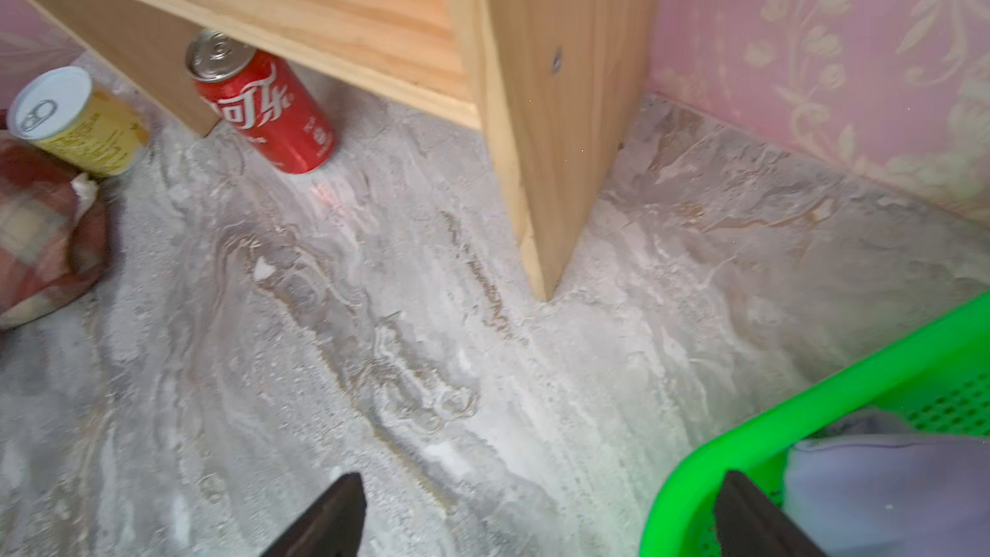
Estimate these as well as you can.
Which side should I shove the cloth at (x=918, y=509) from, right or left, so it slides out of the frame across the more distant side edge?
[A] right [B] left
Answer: [A]
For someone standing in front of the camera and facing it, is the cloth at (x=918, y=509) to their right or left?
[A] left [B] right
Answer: [A]
